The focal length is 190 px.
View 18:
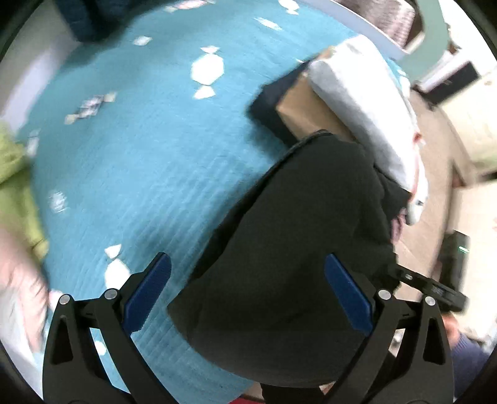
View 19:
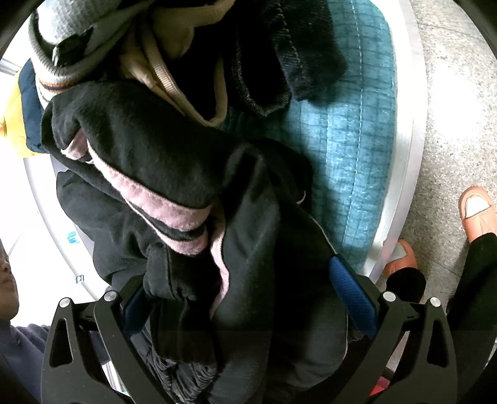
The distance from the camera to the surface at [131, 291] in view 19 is 6.9 cm.
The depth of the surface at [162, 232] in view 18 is 31.9 cm.
